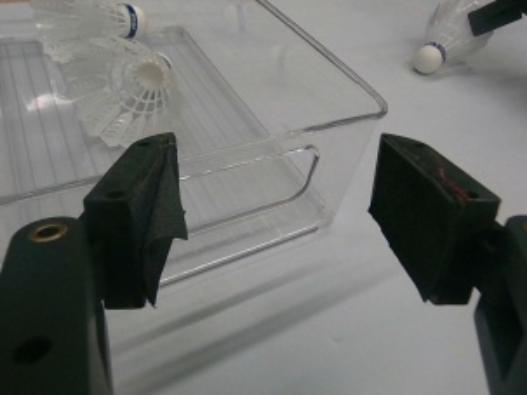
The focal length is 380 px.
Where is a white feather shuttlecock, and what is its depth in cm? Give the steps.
Position in the image: (127, 115)
Edge pixels: (66, 91), (171, 91)
Size in the image = 171 − 66 = 105 px
True size ≈ 7.3 cm
Depth = focal length × true size ÷ size in the image = 380 × 7.3 ÷ 105 = 26.4 cm
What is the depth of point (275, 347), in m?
0.159
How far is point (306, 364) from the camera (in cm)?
15.6
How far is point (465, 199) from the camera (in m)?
0.074
